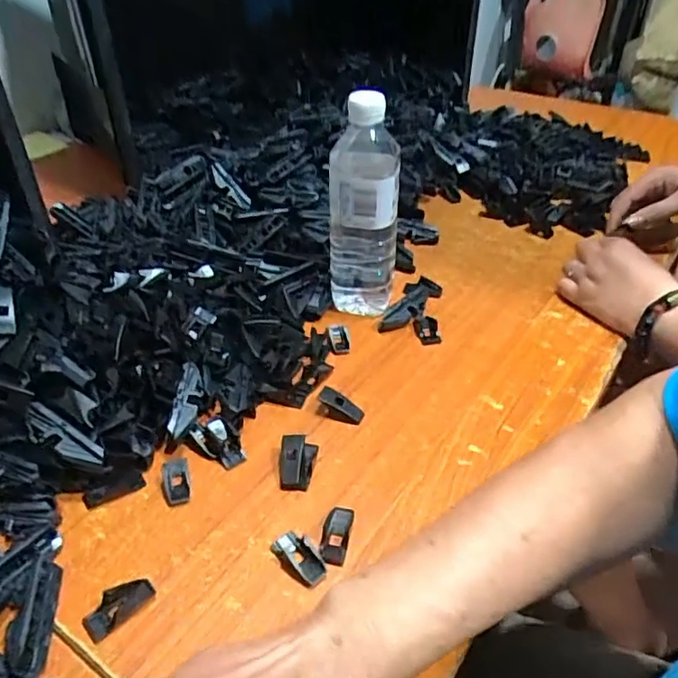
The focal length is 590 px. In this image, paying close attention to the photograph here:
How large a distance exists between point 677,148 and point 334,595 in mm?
1135

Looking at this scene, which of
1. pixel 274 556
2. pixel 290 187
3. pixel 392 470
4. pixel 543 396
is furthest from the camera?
pixel 290 187

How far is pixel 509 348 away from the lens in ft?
1.90

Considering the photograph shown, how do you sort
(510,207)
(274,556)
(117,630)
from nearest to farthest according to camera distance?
1. (117,630)
2. (274,556)
3. (510,207)

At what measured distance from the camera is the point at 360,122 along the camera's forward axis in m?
0.52

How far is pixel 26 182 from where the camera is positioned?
1.718ft

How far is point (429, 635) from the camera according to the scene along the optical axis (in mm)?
274

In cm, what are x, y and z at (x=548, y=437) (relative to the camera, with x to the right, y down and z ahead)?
(16.9, 7.9, 48.0)

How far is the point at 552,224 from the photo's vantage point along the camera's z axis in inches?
30.70

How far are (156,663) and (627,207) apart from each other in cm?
67.1

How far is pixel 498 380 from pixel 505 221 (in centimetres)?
32.1

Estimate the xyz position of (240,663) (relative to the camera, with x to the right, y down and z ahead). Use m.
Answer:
(-0.046, 0.149, 0.273)

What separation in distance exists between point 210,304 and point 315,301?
10.9 cm

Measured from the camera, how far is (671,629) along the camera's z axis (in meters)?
0.81

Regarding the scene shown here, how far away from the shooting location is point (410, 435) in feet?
1.59

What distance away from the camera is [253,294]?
1.975ft

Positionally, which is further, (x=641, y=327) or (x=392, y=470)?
(x=641, y=327)

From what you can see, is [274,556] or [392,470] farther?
[392,470]

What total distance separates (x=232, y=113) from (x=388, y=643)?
0.93m

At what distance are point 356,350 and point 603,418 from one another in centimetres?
28.0

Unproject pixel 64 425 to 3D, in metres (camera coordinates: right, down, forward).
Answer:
(-0.200, 0.063, 0.432)

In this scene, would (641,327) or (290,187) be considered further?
(290,187)

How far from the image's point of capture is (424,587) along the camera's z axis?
0.28 m
